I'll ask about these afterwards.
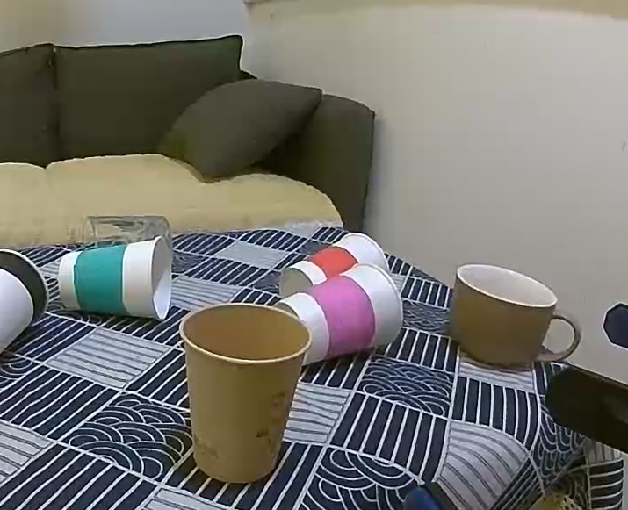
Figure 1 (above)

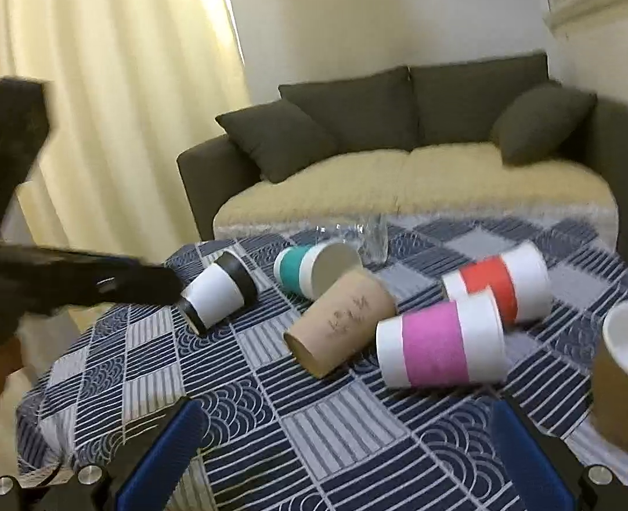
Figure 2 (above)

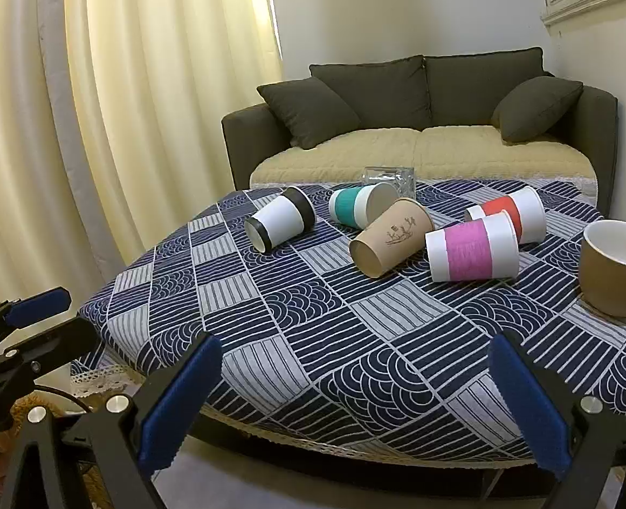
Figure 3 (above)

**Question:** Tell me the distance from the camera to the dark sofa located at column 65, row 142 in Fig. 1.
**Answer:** Maybe 1.369 metres.

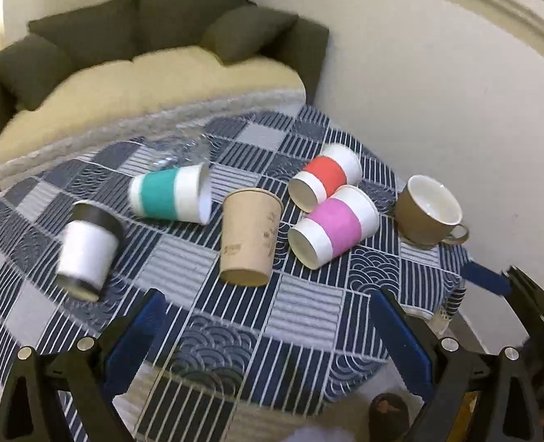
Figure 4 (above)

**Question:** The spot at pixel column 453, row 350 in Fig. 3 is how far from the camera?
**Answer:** Looks like 0.251 metres.

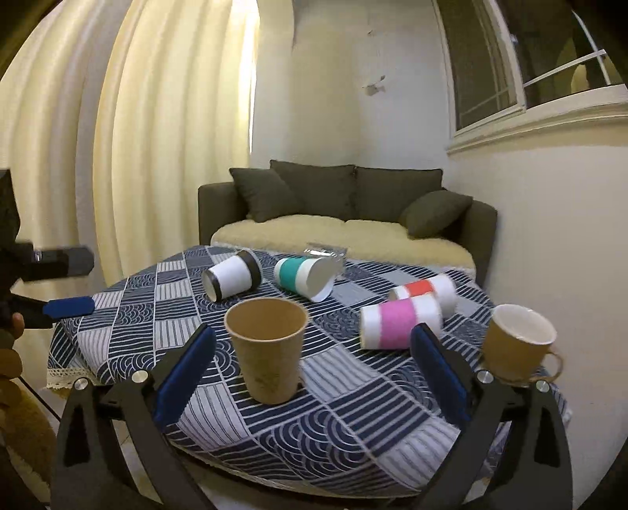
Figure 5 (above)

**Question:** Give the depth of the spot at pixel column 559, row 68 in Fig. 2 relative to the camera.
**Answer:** Its depth is about 1.030 metres.

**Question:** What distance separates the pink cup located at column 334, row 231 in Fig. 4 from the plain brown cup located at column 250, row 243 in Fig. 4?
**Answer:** Roughly 0.091 metres in a straight line.

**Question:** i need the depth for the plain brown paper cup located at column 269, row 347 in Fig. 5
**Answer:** Roughly 0.169 metres from the viewpoint.

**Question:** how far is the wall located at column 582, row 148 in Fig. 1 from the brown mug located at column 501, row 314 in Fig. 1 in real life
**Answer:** I'd say 0.484 metres.

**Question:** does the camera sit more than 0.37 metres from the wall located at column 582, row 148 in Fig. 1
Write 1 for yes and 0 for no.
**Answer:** 1

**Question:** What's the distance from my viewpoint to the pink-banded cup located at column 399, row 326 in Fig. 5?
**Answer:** It's roughly 0.256 metres from the lens.

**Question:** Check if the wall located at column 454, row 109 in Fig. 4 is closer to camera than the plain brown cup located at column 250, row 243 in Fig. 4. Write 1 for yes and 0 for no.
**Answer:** 0

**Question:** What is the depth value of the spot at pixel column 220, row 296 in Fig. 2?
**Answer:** The camera is 0.410 metres from the spot at pixel column 220, row 296 in Fig. 2.

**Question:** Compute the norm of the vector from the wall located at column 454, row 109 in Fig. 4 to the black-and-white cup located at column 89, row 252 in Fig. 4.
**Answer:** Roughly 0.815 metres in a straight line.

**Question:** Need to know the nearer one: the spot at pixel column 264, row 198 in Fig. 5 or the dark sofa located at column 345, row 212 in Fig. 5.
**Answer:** Should be the spot at pixel column 264, row 198 in Fig. 5.

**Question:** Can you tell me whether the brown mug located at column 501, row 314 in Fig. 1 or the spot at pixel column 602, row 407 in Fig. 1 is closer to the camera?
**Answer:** The spot at pixel column 602, row 407 in Fig. 1 sits closer.

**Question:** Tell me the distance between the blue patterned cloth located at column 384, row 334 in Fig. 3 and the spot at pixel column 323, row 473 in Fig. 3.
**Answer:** Around 0.421 metres, point to point.

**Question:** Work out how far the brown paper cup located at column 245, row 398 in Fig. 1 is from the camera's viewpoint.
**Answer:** It's about 0.266 metres away.

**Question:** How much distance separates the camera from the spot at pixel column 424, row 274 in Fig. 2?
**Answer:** 0.420 metres.

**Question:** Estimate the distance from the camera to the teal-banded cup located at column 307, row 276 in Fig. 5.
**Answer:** It's about 0.377 metres away.

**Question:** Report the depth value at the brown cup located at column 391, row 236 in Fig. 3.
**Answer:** The brown cup located at column 391, row 236 in Fig. 3 sits about 0.358 metres away.

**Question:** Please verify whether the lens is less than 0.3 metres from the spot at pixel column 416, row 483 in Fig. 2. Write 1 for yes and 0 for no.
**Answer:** 1

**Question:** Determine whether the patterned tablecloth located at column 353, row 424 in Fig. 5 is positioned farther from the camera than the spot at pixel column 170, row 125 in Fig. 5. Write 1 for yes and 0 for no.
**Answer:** 0

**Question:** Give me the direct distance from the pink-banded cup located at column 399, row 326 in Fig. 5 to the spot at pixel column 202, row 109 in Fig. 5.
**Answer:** Close to 1.506 metres.

